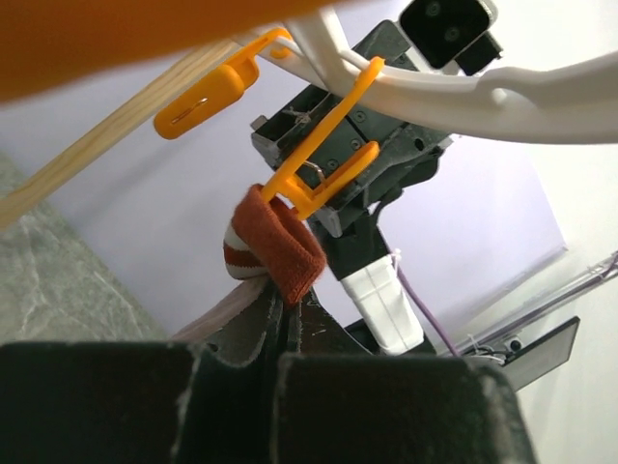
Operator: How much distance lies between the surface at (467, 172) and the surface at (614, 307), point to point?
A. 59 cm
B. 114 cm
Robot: A.
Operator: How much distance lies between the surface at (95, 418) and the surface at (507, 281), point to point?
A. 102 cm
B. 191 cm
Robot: A.
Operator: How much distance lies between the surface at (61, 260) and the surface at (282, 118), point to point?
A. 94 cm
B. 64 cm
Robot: B.
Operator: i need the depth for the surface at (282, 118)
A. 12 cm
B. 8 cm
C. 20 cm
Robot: C.
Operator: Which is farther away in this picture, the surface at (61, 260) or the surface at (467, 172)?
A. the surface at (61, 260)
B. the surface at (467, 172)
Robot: B.
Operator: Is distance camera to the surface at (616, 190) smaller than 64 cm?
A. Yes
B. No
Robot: B.
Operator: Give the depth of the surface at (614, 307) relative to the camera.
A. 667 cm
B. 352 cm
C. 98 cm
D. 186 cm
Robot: C.
